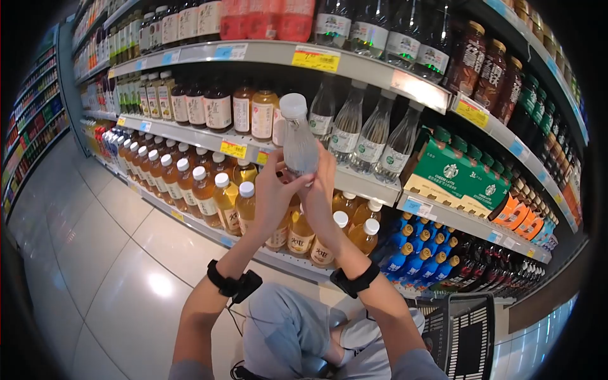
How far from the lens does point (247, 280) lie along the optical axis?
1.053 feet

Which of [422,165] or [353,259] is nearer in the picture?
[353,259]

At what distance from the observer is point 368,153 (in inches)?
15.41

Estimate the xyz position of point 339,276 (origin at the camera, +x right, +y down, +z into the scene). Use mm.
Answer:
(76, 162, 339)

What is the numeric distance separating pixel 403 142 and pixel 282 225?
0.376 metres

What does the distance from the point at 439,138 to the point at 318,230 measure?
310 mm

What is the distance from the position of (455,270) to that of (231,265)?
0.683m

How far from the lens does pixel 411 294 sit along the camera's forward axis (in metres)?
0.570

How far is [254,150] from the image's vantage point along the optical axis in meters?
0.476

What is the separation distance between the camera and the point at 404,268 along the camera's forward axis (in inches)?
20.70

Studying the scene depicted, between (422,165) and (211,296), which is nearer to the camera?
(211,296)

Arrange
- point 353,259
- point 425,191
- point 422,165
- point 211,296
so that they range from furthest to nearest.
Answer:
point 425,191, point 422,165, point 353,259, point 211,296

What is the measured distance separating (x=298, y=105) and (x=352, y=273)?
271mm

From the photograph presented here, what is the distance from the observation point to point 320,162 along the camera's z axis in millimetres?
312

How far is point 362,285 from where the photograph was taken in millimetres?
284

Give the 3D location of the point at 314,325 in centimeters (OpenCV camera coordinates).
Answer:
(4.3, 38.2, 45.9)

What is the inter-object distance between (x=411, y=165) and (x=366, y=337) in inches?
20.47

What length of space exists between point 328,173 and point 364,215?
28.8 cm

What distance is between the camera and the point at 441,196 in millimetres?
388

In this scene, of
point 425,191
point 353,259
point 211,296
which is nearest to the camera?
point 211,296

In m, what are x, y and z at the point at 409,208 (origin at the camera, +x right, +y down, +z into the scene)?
(0.274, 0.043, 0.429)

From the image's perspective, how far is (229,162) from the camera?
59.6cm
